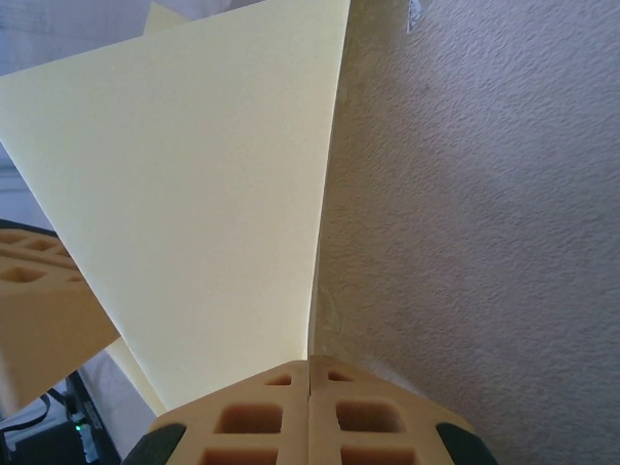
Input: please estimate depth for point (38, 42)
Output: 33.9 cm
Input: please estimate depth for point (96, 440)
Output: 38.9 cm
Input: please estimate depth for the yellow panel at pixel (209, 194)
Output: 11.9 cm
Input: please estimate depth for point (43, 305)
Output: 10.7 cm
